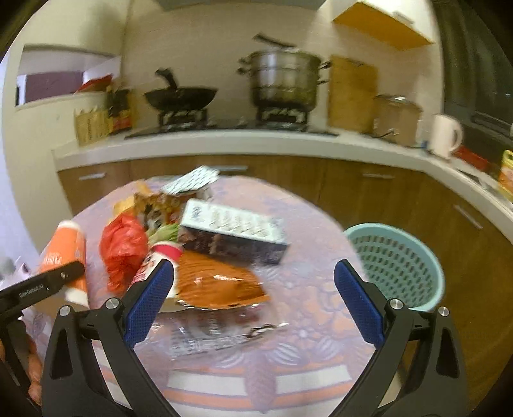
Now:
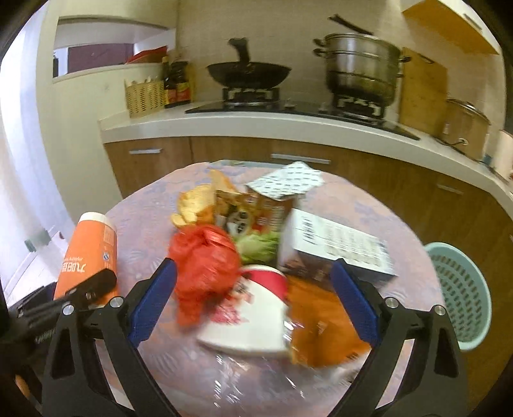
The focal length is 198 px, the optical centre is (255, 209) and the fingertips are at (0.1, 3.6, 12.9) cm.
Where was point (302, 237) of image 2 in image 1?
[189, 217]
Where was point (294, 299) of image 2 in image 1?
[184, 262]
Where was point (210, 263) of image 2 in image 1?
[123, 238]
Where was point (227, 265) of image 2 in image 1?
[136, 239]
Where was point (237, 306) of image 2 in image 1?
[145, 271]
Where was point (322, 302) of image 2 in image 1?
[205, 262]
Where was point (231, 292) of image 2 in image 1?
[143, 263]
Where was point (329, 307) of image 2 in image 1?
[210, 266]
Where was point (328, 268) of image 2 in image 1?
[214, 240]
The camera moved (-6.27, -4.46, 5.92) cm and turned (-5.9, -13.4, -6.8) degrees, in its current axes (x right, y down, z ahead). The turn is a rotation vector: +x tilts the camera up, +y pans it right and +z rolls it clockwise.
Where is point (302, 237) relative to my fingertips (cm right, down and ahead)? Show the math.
Same point in image 1: (189, 217)
Lens distortion: small
With the camera's turn undone = (189, 217) rotated by (5.9, 13.4, 6.8) degrees = (238, 192)
Shift in x = 238 - 302 = -64 px
Pixels from centre = 238 - 255 = -17 px
Depth = (focal length × move right - pixels from centre × move ahead) / shift = (198 × (-6.27) - (-17) × 5.92) / (-64) = (-1241.46 - (-100.64)) / (-64) = -1140.82 / (-64) = 17.8 cm
Right of the camera = (x - centre x) × depth / focal length = (302 - 255) × 17.8 / 198 = 4.2 cm
Down from the camera = (y - centre y) × depth / focal length = (237 - 209) × 17.8 / 198 = 2.5 cm
Offset = (right, down, depth) - fingertips = (4.2, 2.5, 17.8) - (0.1, 3.6, 12.9) = (4.1, -1.1, 4.9) cm
Would the fingertips close on that exact spot? no
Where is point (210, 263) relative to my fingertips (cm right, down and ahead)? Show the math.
Same point in image 1: (123, 238)
Lens distortion: noticeable, but triangulation still works here
With the camera's turn undone = (123, 238) rotated by (5.9, 13.4, 6.8) degrees = (181, 204)
Shift in y = 204 - 263 = -59 px
Pixels from centre = 204 - 209 = -5 px
Depth = (focal length × move down - pixels from centre × move ahead) / shift = (198 × (-4.46) - (-5) × 5.92) / (-59) = (-883.08 - (-29.6)) / (-59) = -853.48 / (-59) = 14.5 cm
Right of the camera ≈ -3.5 cm
Down from the camera ≈ 4.2 cm
Offset = (right, down, depth) - fingertips = (-3.5, 4.2, 14.5) - (0.1, 3.6, 12.9) = (-3.6, 0.6, 1.6) cm
Would the fingertips close on that exact spot? maybe
